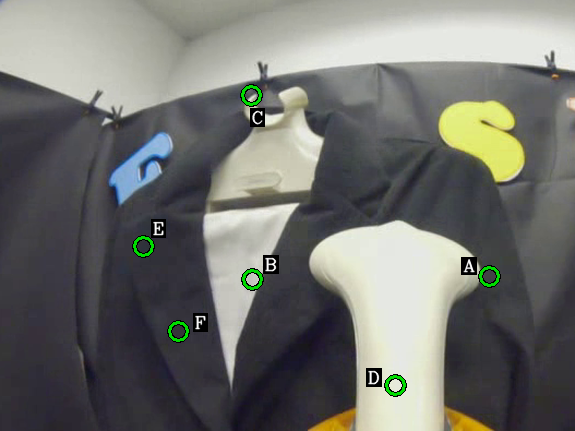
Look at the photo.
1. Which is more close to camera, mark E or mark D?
Mark D
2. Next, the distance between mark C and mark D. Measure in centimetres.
105.6 cm
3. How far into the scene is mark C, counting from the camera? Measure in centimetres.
102.3 cm
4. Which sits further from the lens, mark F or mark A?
Mark F
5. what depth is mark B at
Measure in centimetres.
26.2 cm
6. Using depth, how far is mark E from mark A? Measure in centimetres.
28.4 cm
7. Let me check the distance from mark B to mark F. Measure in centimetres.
8.0 cm
